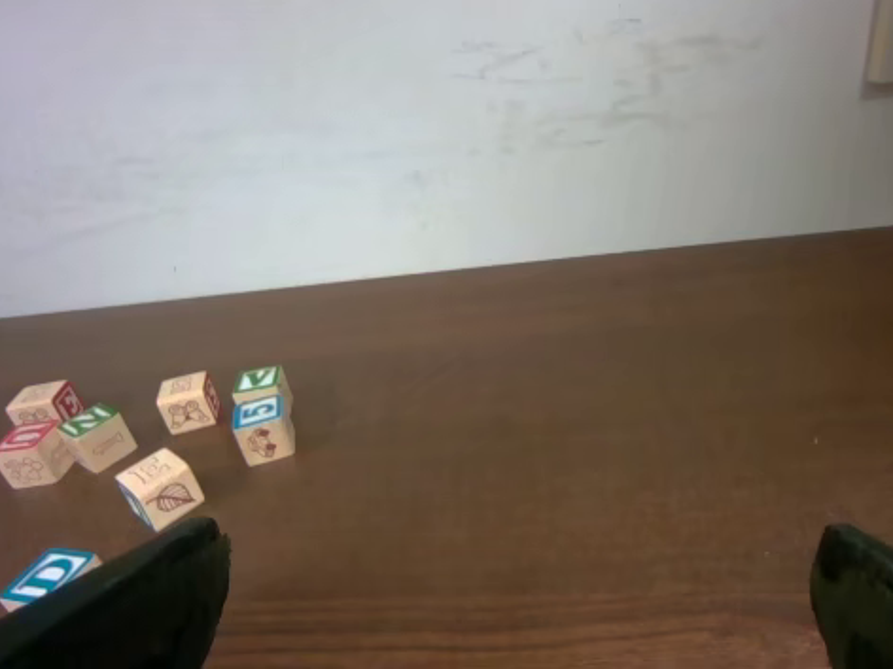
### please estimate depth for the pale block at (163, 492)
0.344 m

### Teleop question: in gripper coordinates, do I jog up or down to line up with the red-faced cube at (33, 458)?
down

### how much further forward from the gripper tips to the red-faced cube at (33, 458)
0.242 m

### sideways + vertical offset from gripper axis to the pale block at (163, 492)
left by 0.201 m / down by 0.157 m

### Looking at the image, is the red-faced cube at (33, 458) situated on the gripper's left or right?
left

